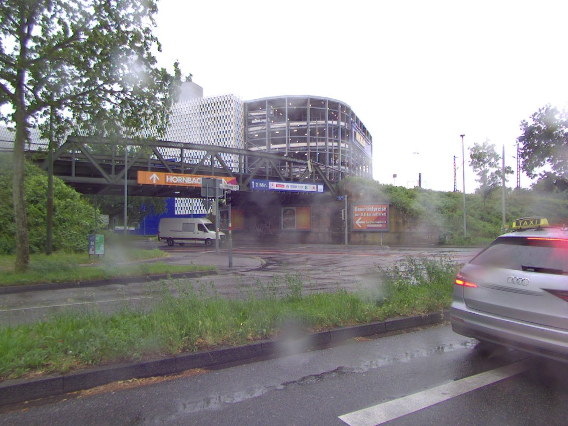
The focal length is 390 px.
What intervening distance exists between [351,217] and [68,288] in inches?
1336

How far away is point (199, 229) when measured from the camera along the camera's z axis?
116 feet

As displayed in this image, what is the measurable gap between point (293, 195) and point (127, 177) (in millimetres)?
19975

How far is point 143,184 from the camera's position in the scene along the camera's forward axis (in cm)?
3321

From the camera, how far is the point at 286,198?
151ft

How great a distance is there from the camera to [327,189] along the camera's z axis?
4302cm

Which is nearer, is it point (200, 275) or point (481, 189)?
point (200, 275)

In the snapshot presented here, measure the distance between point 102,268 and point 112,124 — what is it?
6.34 metres

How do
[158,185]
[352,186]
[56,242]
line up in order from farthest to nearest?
1. [352,186]
2. [158,185]
3. [56,242]

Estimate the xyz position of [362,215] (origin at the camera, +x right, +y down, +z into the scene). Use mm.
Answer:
(8158, 287, 41350)

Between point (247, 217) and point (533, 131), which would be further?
point (533, 131)

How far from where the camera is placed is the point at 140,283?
39.2ft

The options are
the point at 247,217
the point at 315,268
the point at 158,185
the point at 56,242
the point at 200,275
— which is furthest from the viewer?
the point at 247,217

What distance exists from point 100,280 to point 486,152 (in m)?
48.5

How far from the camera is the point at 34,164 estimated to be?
26.5 m

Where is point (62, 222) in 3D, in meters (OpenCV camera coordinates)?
(-13.04, 0.51, 22.14)

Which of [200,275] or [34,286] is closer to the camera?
[34,286]

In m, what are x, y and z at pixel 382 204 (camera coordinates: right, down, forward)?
(10.11, -0.80, 40.60)

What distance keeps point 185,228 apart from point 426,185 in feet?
101

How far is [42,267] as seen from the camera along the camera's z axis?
37.0ft

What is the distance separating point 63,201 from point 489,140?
46.6m

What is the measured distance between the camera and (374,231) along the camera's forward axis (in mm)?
41007

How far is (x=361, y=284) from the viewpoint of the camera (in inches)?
252
